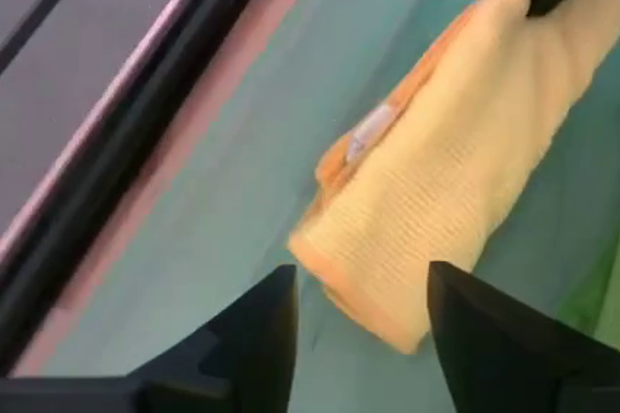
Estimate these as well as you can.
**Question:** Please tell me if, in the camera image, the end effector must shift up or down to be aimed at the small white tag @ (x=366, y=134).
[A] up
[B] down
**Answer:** [A] up

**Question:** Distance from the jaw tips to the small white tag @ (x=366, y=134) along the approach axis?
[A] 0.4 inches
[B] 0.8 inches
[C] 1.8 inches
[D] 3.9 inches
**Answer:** [C] 1.8 inches

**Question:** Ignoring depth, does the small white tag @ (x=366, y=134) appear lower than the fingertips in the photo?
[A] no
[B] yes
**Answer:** [A] no

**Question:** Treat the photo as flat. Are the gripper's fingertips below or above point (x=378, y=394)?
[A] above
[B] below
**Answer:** [A] above

